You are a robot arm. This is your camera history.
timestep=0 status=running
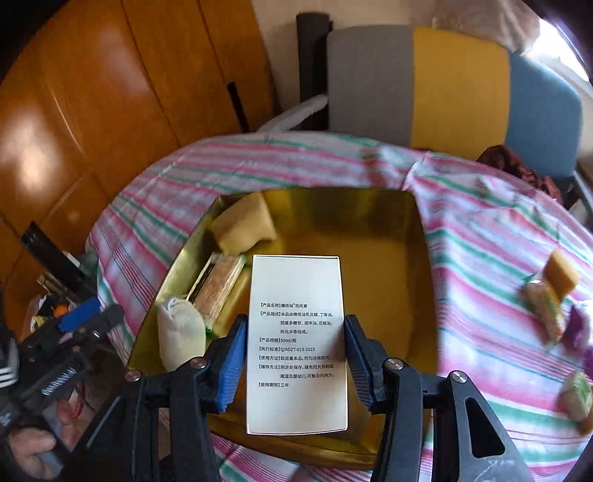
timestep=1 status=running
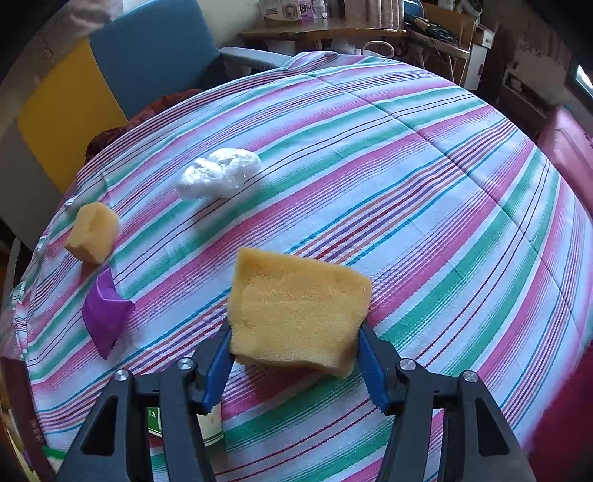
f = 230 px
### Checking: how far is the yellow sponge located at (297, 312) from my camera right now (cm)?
10.3 cm

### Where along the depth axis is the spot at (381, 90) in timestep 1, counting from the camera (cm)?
23.2 cm

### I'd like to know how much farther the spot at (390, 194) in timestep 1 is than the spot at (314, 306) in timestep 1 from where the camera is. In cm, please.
5.4 cm

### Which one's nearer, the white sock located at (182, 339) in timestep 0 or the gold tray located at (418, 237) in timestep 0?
the white sock

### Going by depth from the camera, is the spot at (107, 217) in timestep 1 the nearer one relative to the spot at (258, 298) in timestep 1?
nope

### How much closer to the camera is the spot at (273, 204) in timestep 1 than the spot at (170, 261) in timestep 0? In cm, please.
16.4 cm

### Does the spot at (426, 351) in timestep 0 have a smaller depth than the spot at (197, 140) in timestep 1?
yep

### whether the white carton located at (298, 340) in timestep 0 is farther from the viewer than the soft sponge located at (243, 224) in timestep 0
nope

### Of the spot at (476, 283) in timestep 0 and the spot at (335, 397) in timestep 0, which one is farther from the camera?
the spot at (476, 283) in timestep 0

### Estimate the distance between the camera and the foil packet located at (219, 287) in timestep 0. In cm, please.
25.0 cm

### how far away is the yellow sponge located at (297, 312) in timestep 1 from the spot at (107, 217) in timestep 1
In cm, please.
21.4 cm

